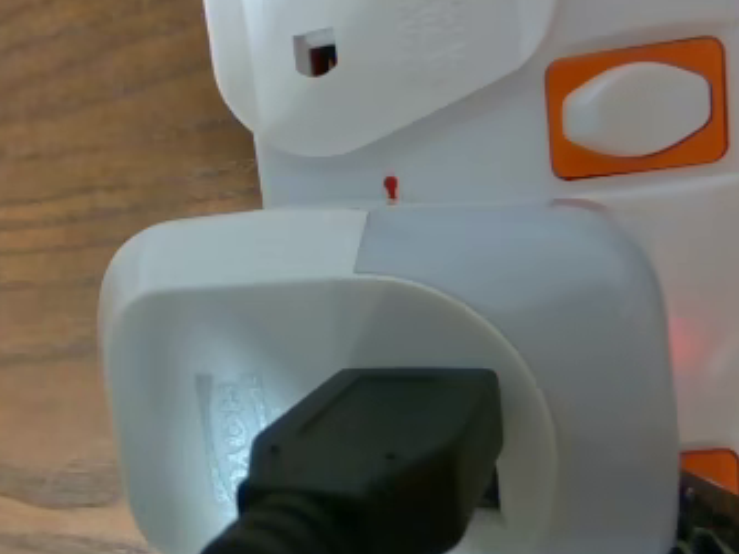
- What distance is the surface at 411,316 from the camera at? Tell me briefly.
- Maybe 0.074 m.
- Measure how far the surface at 488,248 and the surface at 146,477 are from each other. Tell me briefly.
- 0.054 m or so.
- The surface at 146,477 — depth? Tell me briefly.
- Around 0.092 m.
- distance camera the surface at 488,248
Tell me briefly.
- 0.076 m or so.
- Estimate, in the real 3D scene, the distance from the surface at 228,221 to the surface at 411,316. Tell me briefly.
- I'd say 0.027 m.
- Give me the range from the camera to the surface at 122,336. Tell me briefly.
- Estimated at 0.089 m.
- Looking at this photo, what's the depth of the surface at 684,115? Tell me briefly.
- Around 0.096 m.
